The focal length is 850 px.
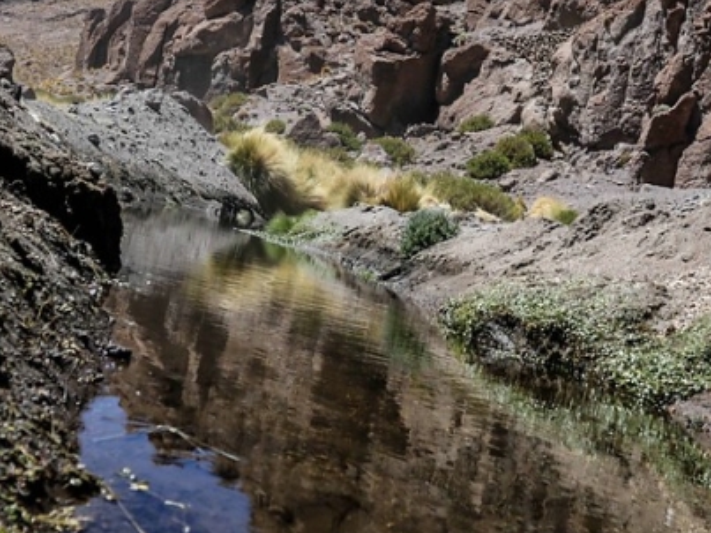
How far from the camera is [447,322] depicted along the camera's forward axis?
16.9m

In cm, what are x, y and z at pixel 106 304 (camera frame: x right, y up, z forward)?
(-304, -48, 1098)

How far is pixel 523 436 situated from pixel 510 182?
37.4 metres

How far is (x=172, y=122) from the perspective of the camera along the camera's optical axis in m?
41.9

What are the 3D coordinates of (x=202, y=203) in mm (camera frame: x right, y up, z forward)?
(-6818, 2820, 39611)

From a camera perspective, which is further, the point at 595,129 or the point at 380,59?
the point at 380,59

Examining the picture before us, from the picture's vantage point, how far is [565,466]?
7.73 metres

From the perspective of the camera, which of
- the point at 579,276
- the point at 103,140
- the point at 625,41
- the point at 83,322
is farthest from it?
the point at 625,41

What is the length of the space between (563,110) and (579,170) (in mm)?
5939

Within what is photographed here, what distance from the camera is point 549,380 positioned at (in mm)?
12646

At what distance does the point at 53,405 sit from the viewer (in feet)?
20.0

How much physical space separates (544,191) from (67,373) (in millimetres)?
36264

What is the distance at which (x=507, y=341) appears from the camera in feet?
47.9

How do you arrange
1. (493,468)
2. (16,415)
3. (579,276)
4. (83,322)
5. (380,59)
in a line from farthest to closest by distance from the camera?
(380,59)
(579,276)
(83,322)
(493,468)
(16,415)

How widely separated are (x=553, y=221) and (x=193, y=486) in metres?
17.7

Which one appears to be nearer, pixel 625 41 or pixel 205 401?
pixel 205 401

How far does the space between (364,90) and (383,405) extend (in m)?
57.1

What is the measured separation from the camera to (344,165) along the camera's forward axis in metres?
45.7

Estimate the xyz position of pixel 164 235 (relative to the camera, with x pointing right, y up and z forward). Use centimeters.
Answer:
(-521, 85, 2446)

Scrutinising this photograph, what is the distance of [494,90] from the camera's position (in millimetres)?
57232

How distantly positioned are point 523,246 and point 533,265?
2312 mm

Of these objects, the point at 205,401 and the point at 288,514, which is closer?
the point at 288,514

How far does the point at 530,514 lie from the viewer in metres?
6.16
